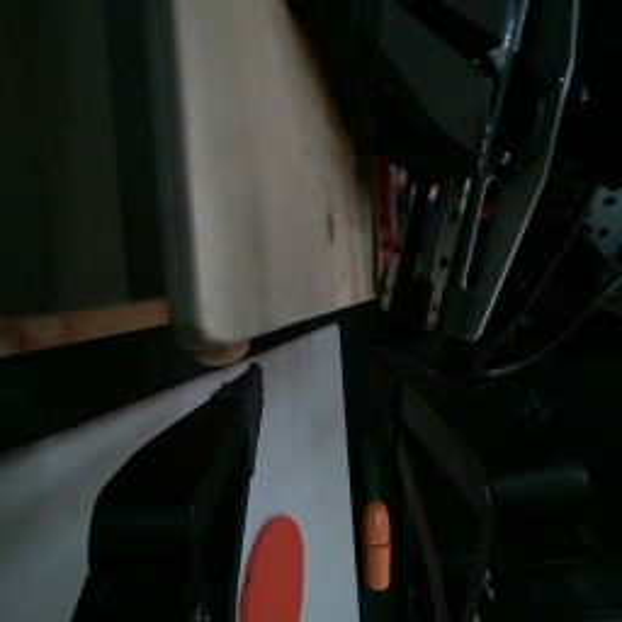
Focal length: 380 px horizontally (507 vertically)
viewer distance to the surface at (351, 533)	39.3 centimeters
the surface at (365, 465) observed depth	43.6 centimeters
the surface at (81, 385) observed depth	16.4 centimeters
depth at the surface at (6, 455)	13.8 centimeters
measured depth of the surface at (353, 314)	43.5 centimeters
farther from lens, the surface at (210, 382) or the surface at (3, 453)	The surface at (210, 382)
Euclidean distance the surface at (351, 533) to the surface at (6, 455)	32.5 centimeters
